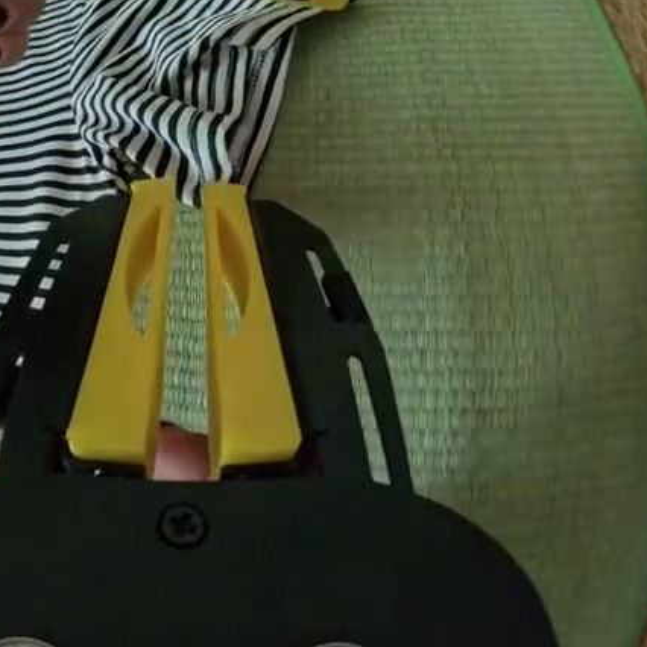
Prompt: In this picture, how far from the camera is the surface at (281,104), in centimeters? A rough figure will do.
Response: 20

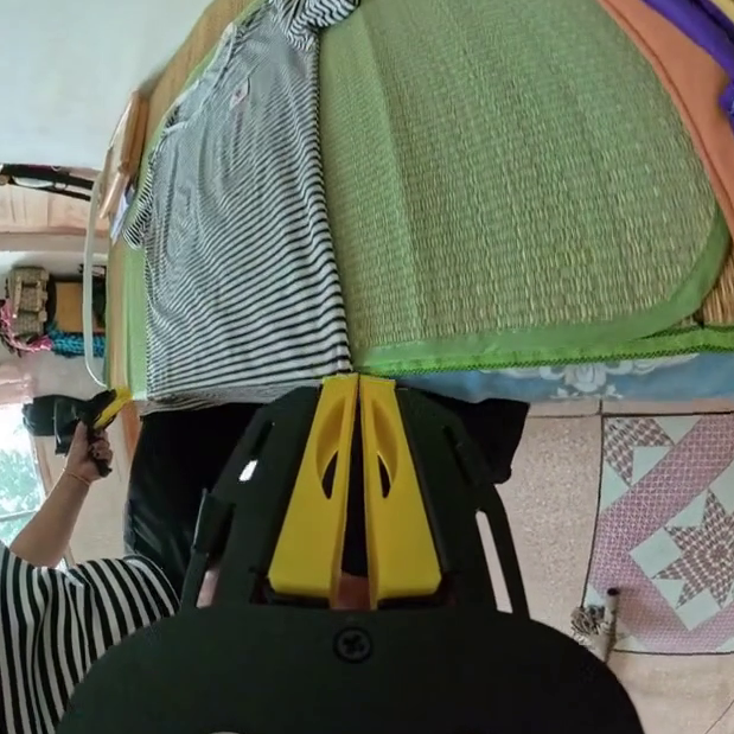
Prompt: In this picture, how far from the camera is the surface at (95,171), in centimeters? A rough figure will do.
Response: 99

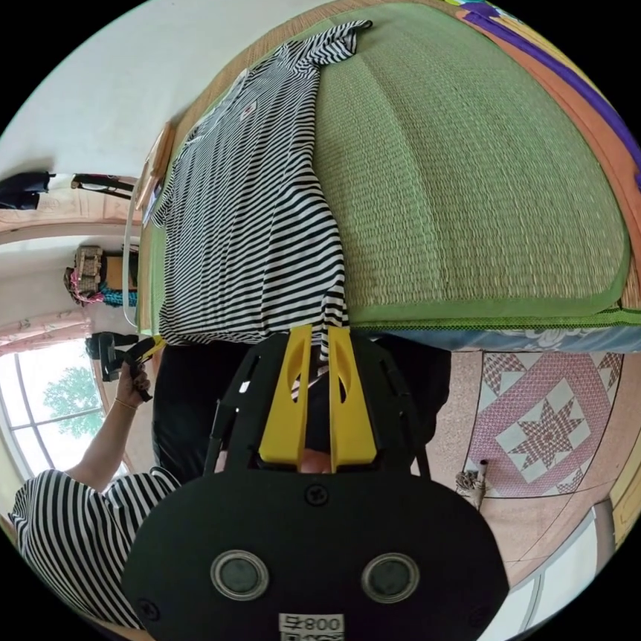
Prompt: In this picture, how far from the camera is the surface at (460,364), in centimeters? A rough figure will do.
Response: 58

